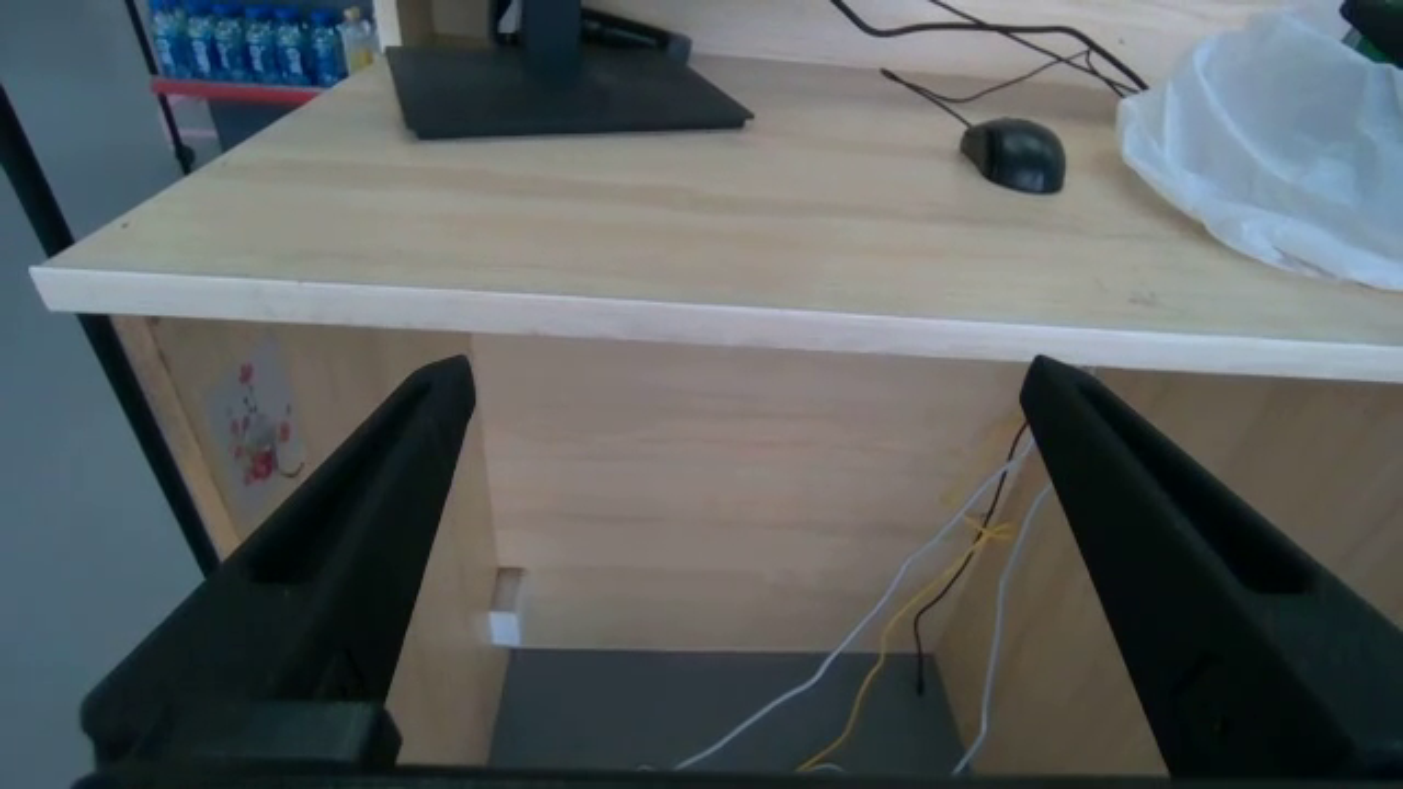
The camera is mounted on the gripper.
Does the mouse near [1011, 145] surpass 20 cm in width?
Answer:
No.
